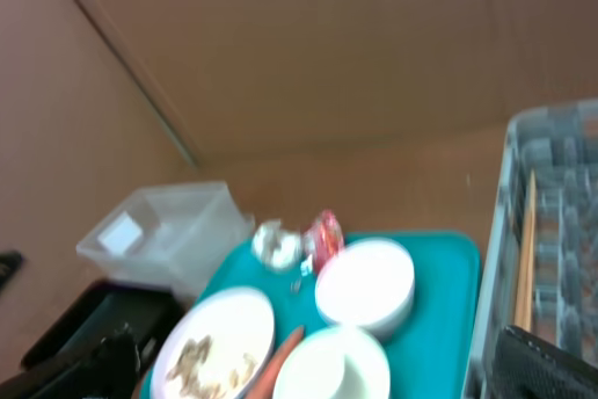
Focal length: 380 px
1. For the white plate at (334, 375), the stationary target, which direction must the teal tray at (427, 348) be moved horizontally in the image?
left
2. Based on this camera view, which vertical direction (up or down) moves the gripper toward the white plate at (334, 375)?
down
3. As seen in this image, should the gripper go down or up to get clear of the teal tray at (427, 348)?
up
